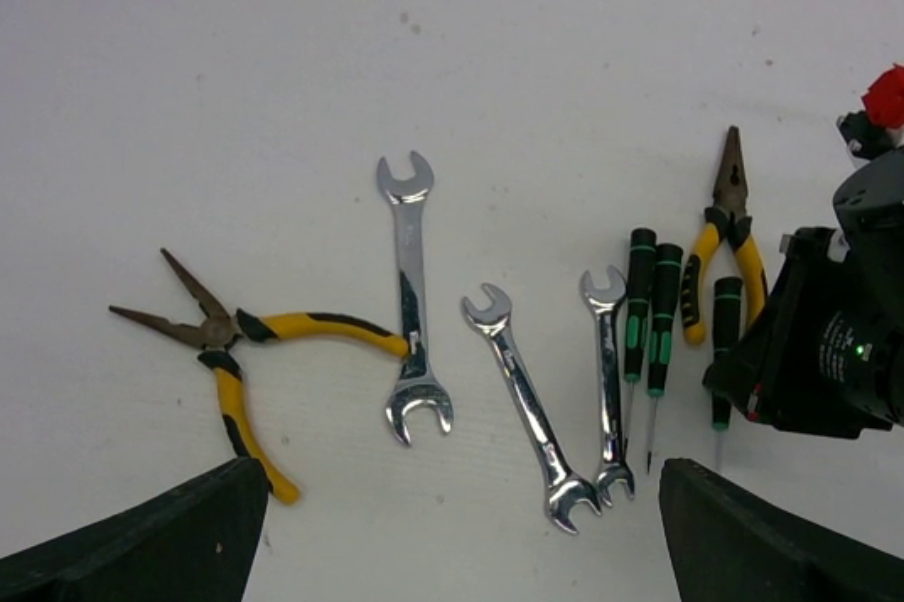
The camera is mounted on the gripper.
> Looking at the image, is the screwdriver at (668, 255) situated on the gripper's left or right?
For the screwdriver at (668, 255), it's right.
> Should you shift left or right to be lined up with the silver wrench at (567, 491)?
For the silver wrench at (567, 491), it's right.
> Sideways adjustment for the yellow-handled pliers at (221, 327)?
139 millimeters left to line up with the yellow-handled pliers at (221, 327).
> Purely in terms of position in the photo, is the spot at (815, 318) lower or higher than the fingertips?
The spot at (815, 318) is higher in the photo.
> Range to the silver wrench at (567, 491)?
About 383 millimeters.
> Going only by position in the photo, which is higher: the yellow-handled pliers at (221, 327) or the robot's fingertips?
In the photo, the yellow-handled pliers at (221, 327) appears higher than the robot's fingertips.
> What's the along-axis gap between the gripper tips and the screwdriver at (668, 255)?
The screwdriver at (668, 255): 251 millimeters.
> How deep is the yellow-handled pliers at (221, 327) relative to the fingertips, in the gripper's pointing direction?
That'd be 176 millimeters.
